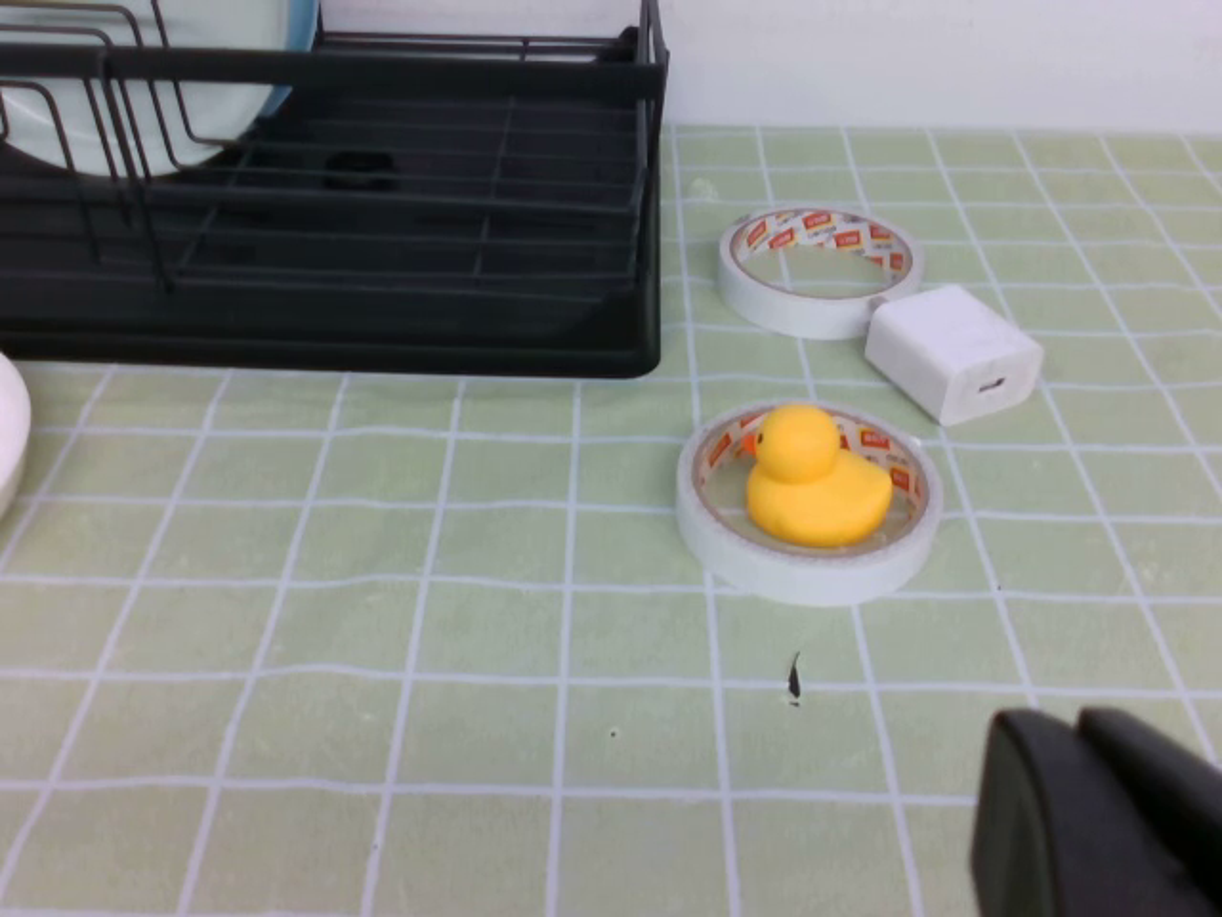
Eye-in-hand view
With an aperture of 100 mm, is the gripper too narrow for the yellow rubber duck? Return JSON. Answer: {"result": false}
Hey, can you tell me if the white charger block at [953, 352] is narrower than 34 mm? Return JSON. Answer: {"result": false}
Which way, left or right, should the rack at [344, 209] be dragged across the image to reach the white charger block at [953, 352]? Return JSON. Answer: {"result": "right"}
